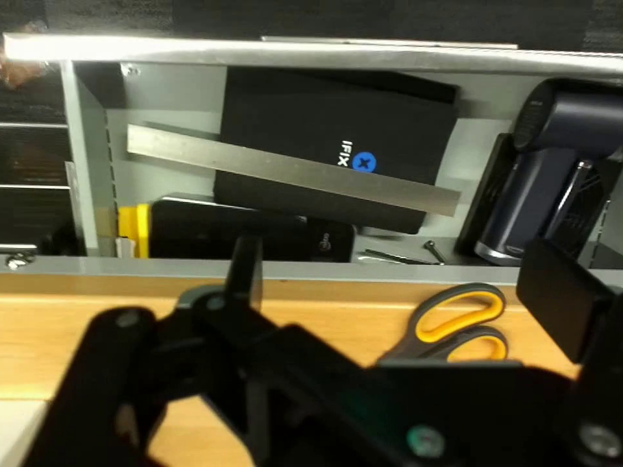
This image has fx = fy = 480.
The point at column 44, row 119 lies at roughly 129.1 centimeters from the camera.
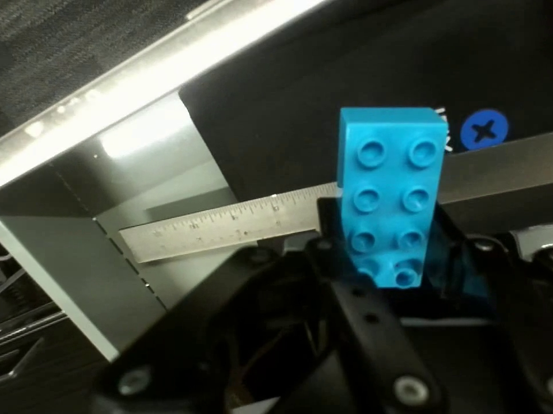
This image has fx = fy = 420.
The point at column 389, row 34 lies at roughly 19.2 centimeters from the camera.
